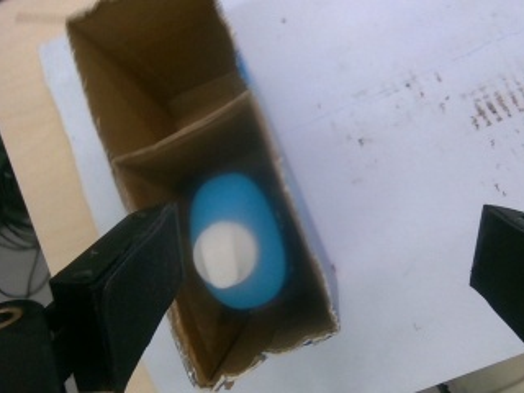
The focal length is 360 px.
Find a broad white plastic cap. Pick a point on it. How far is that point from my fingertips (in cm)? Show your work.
Where the fingertips would meet: pixel (322, 220), depth ≈ 11.4 cm
Broad white plastic cap: pixel (225, 252), depth ≈ 17.4 cm
Ahead = object depth - fingertip depth = 17.4 - 11.4 = 6.0 cm
Right of the fingertips ≈ -4.2 cm
Down from the fingertips ≈ 2.0 cm
Distance = sqrt(ahead^2 + right^2 + down^2) = sqrt(6.0^2 + (-4.2)^2 + 2.0^2) = 7.6 cm
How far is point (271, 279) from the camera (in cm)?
20.1
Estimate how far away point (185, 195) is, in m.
0.309
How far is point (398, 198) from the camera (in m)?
0.361
